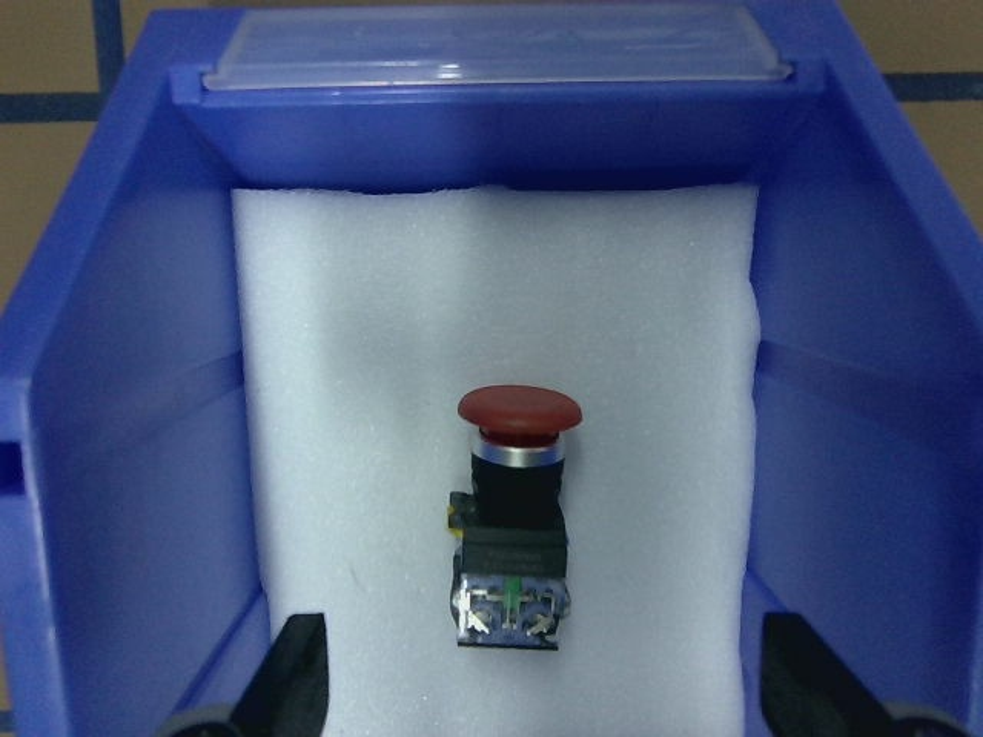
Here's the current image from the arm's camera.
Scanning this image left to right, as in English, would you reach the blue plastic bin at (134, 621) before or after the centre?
before

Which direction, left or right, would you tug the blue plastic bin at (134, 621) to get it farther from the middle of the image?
left

